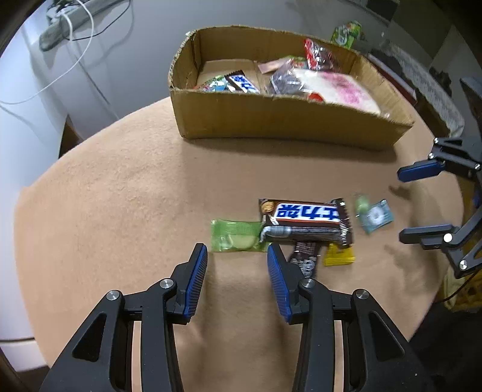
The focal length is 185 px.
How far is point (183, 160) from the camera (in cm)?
15.9
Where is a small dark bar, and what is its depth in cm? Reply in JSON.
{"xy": [304, 261], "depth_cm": 12.7}
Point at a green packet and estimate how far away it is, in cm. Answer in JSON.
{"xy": [235, 239], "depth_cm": 13.6}
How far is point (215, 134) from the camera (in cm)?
16.3
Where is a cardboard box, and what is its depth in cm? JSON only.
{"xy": [286, 118], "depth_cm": 13.4}
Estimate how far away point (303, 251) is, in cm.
13.0
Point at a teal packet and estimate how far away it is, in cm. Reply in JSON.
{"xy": [376, 216], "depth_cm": 14.7}
